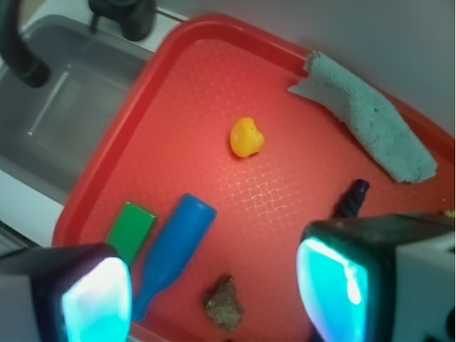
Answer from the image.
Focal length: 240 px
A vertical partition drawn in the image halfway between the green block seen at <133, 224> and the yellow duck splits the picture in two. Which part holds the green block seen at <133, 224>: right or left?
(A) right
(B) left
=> (B)
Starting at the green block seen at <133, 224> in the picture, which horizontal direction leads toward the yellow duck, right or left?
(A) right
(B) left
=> (A)
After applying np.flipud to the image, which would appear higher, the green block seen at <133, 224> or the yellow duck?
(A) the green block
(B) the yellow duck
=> (A)
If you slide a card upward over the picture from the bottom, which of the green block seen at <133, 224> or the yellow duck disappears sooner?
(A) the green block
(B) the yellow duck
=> (A)
